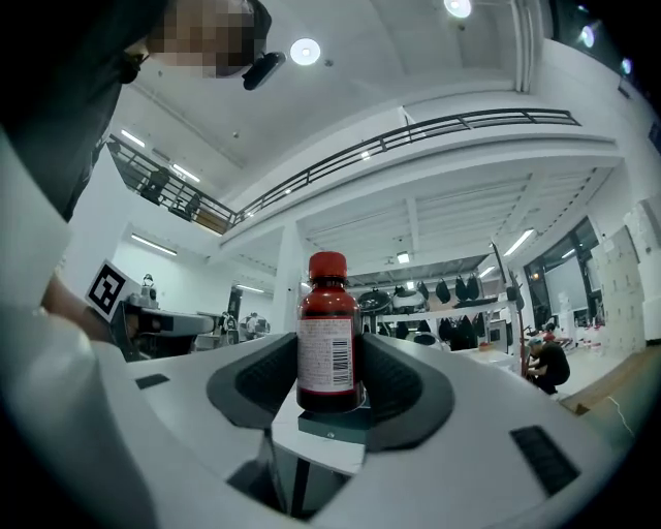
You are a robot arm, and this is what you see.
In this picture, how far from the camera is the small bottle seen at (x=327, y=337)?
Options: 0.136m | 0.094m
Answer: 0.094m
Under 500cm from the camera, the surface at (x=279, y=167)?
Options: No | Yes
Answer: Yes
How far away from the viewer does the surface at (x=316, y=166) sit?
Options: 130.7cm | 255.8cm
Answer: 255.8cm
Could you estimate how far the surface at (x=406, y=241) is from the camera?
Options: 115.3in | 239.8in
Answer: 115.3in
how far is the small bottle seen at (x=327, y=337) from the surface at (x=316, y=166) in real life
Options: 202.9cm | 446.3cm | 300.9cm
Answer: 300.9cm
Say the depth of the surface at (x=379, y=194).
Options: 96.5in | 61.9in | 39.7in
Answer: 61.9in
